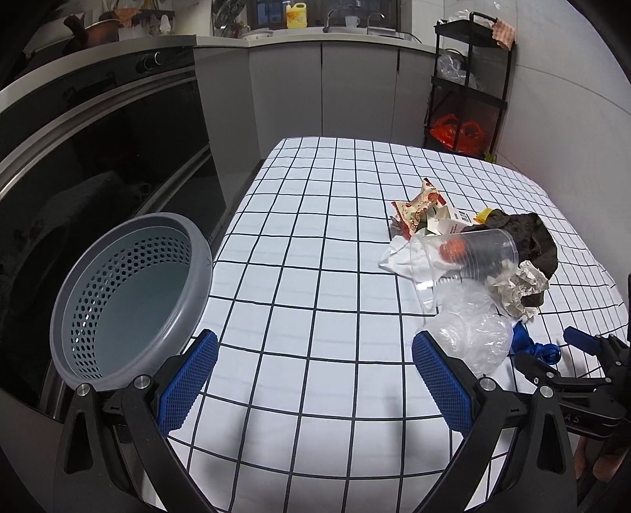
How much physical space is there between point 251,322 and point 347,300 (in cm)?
9.1

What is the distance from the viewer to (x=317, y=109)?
102.6 cm

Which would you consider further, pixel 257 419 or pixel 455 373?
pixel 257 419

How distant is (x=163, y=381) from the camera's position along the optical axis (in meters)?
0.07

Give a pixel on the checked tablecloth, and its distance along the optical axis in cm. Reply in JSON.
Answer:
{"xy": [315, 236], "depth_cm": 28.3}

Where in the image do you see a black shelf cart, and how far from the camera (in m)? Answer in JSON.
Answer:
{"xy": [470, 87], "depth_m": 0.560}

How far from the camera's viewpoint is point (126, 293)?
1.064ft

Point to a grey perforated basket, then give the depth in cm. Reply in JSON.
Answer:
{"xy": [129, 296], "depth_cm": 33.0}

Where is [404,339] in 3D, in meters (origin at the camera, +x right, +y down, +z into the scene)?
(0.076, 0.064, 0.193)

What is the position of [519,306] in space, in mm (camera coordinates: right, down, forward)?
(212, 43, 183)

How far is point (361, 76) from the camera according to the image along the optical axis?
870mm

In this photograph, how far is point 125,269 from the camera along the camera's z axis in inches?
12.40

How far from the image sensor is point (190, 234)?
0.829 ft

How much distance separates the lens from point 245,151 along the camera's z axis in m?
1.04

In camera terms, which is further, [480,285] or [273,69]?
[273,69]

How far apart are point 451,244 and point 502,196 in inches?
11.34

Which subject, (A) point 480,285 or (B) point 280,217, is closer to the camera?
(A) point 480,285

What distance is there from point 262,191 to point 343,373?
29.0 cm

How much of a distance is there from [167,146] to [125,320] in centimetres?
46.1

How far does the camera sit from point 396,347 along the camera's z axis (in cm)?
18.8
